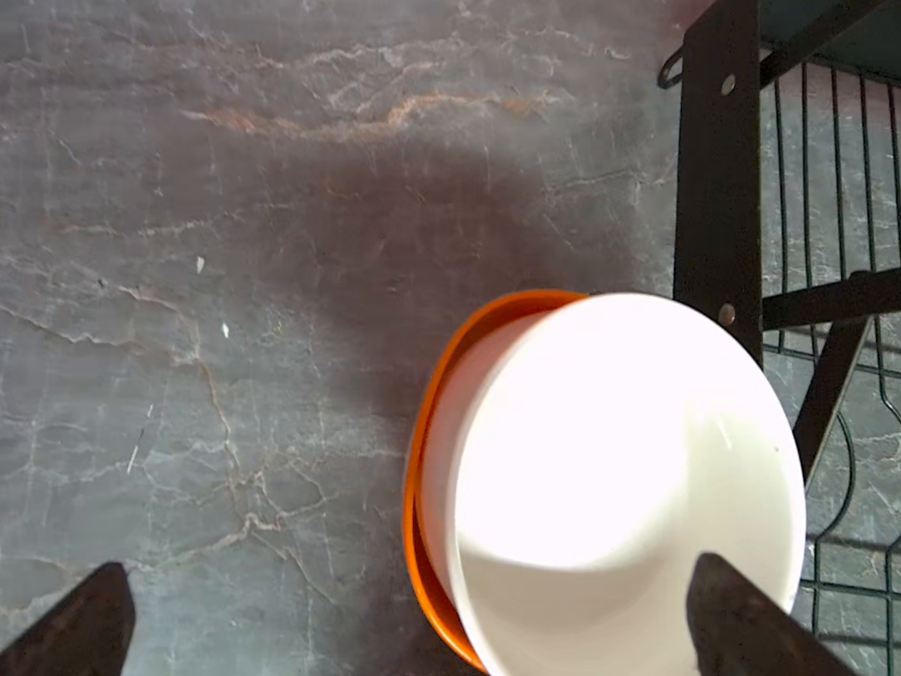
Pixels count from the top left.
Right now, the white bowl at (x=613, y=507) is 108 mm from the gripper tips.
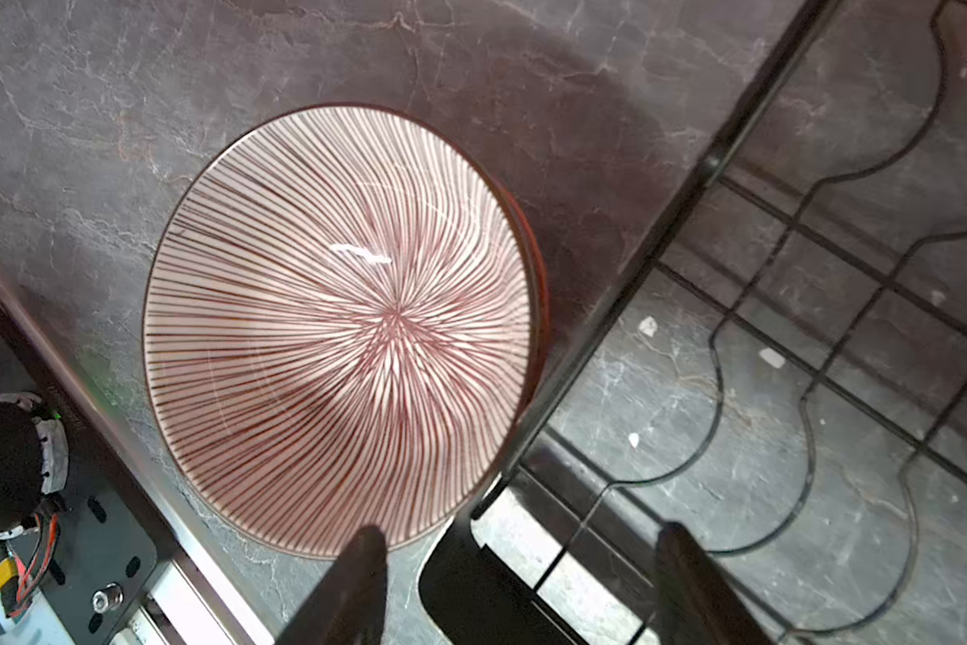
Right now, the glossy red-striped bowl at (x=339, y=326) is 117 mm from the gripper tips.
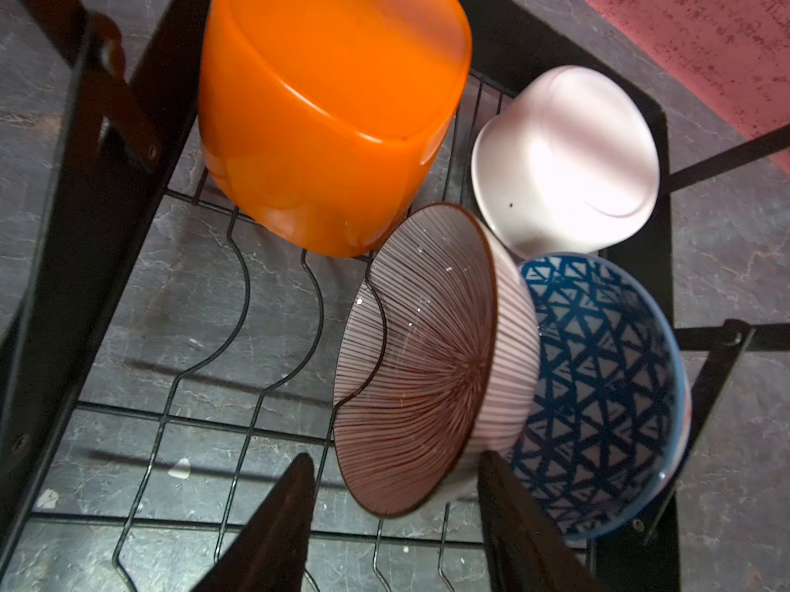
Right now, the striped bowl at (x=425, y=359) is 81 mm from the gripper tips.
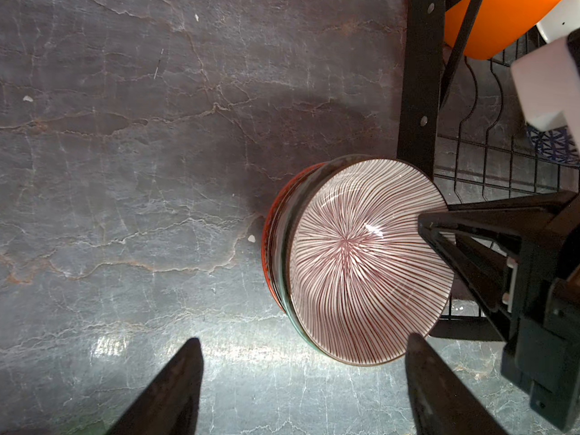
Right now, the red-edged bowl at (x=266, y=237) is 111 mm from the gripper tips.
